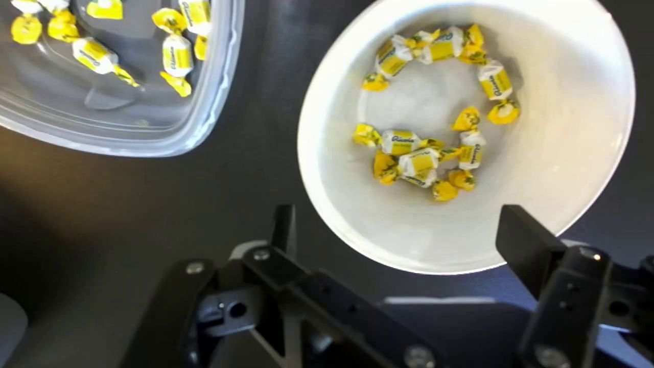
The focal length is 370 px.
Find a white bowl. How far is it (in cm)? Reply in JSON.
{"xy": [557, 112], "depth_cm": 20.8}
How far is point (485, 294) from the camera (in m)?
0.330
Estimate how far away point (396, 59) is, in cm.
22.1
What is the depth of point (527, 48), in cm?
20.7
